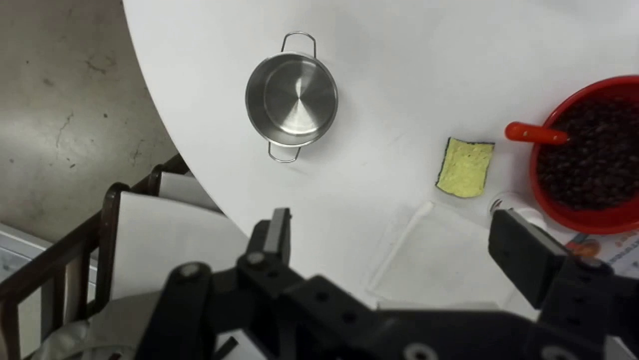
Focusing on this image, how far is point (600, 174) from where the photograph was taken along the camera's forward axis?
38.9 centimetres

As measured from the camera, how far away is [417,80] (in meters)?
0.42

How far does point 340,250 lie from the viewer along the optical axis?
489 millimetres

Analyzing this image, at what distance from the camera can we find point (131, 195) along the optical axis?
0.62 meters

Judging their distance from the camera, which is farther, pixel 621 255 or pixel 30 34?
pixel 30 34

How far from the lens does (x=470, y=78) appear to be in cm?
41.2

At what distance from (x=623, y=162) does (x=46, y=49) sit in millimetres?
1450

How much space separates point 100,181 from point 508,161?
51.20 inches

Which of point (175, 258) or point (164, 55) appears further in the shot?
point (175, 258)

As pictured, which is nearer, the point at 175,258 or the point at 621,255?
the point at 621,255

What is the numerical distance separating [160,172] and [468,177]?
617mm

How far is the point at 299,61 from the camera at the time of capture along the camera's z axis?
1.363 ft

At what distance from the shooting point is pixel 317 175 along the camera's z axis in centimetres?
46.2

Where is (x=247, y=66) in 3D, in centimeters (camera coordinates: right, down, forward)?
(-8.5, -13.5, 43.2)

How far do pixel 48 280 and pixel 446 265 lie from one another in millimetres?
590

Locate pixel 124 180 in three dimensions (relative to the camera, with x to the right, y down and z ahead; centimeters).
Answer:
(-67.7, -0.2, 126.9)

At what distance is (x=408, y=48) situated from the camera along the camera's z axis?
41.0 cm

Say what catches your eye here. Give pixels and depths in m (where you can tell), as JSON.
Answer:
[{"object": "wire handles", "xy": [298, 32]}, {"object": "small steel pot", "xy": [292, 100], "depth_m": 0.436}]
